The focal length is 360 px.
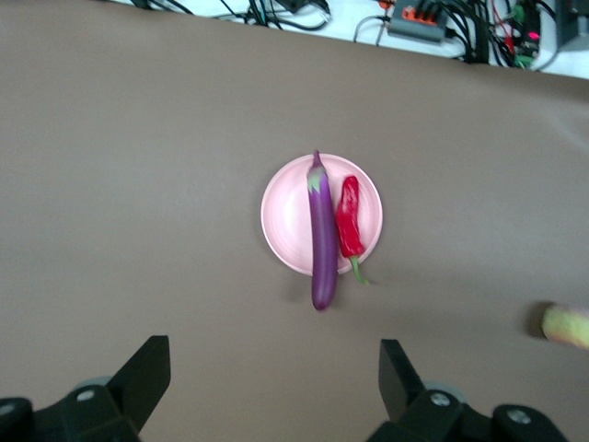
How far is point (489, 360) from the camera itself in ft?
1.984

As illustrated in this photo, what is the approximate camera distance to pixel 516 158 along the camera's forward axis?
60.9 centimetres

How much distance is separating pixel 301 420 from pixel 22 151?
0.681m

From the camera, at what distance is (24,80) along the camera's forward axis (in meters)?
0.629

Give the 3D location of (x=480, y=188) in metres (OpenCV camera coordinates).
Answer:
(0.315, -0.063, 0.609)

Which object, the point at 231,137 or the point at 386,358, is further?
the point at 231,137

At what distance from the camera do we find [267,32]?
622 mm

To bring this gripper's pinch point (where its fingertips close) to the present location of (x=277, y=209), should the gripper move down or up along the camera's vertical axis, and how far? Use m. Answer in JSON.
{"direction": "up", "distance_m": 0.089}

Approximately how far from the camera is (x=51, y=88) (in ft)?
2.061

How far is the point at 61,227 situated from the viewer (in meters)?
0.625

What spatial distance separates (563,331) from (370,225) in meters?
0.341

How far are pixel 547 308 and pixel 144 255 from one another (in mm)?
699

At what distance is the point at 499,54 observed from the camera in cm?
61.5

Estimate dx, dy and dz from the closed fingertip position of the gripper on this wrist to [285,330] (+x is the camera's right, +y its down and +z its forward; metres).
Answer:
(-0.010, 0.119, 0.451)

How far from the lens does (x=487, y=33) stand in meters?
0.593

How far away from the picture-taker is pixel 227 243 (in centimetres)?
61.9

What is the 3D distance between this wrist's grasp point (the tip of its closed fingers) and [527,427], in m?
0.102

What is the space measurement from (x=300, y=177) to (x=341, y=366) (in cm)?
33.3

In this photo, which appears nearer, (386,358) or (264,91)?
(386,358)

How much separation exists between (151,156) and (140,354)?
556 millimetres

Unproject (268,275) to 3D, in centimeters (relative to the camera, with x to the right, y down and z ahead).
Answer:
(-5.0, 8.8, 61.7)

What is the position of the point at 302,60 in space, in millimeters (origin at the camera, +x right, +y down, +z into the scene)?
(9, -287, 620)

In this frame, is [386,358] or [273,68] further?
[273,68]

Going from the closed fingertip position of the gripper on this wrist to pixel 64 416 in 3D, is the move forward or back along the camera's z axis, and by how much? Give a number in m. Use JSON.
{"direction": "back", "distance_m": 0.066}

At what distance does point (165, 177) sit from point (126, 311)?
0.804 ft
